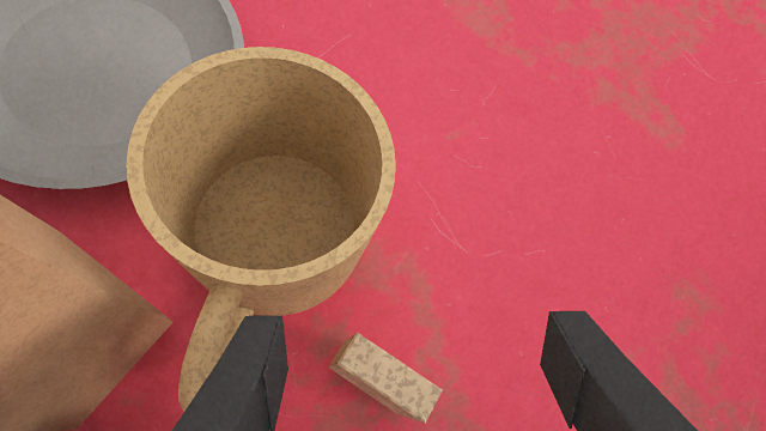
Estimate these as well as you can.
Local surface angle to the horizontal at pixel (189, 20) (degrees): 27
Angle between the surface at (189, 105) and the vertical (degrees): 0
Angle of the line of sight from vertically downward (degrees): 21
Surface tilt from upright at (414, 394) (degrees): 90
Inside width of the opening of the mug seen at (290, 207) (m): 0.074
